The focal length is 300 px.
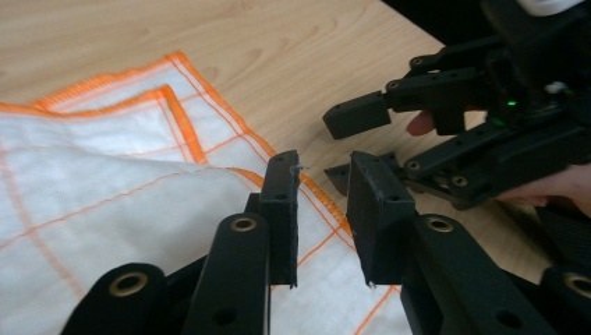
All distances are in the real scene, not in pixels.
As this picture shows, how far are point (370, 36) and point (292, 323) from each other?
0.983 feet

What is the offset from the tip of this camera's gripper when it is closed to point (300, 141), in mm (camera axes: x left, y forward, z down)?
(6, 109, -21)

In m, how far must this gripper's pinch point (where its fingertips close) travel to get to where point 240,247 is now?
0.055

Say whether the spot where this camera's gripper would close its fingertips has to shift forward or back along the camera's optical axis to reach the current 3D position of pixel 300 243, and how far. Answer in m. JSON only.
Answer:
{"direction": "forward", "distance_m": 0.064}

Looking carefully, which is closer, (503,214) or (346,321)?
(346,321)

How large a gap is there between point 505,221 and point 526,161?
0.128m

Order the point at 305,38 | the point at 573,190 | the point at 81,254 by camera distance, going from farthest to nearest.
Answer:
the point at 305,38 → the point at 573,190 → the point at 81,254

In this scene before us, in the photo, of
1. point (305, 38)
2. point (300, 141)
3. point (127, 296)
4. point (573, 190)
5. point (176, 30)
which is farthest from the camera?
point (305, 38)

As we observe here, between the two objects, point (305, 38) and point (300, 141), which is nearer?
point (300, 141)

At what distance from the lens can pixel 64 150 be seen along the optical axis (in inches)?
5.81

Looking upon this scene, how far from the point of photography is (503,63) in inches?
6.09

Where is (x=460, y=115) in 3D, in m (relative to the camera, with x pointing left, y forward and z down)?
(-0.105, 0.191, -0.033)

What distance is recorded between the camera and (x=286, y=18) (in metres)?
0.308

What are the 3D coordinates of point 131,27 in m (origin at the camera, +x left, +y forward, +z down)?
(0.132, 0.241, -0.113)

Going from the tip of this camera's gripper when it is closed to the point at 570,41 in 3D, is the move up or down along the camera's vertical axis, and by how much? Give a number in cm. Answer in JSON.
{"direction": "up", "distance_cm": 4.9}

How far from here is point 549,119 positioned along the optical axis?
129 millimetres

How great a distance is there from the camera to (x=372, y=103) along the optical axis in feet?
0.616

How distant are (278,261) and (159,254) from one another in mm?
63

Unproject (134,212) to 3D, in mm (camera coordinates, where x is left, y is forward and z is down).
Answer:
(68, 127, 19)

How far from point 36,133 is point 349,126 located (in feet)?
0.575

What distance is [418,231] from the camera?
69 mm

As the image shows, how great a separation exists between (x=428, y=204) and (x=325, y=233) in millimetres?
89

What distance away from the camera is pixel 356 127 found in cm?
20.2

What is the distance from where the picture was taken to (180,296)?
0.209ft

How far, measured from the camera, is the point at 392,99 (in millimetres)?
192

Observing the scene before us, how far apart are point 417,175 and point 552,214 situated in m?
0.115
